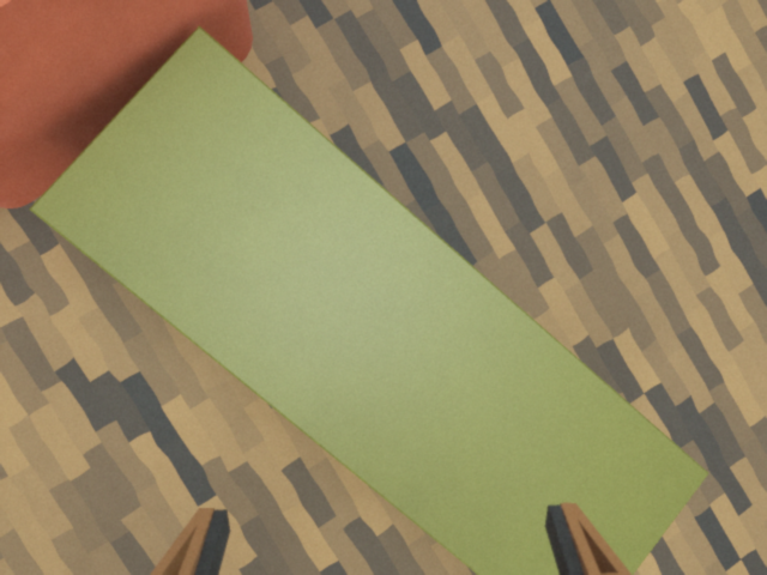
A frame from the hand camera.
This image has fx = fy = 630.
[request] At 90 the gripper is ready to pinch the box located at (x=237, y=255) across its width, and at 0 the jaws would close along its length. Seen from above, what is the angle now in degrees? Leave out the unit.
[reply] 41
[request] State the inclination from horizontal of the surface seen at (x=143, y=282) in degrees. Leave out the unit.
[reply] 0
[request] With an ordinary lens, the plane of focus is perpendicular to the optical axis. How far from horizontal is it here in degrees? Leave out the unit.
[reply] 8
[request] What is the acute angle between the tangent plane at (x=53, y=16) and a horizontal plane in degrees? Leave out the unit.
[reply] 90
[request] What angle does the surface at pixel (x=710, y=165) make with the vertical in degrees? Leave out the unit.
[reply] 90
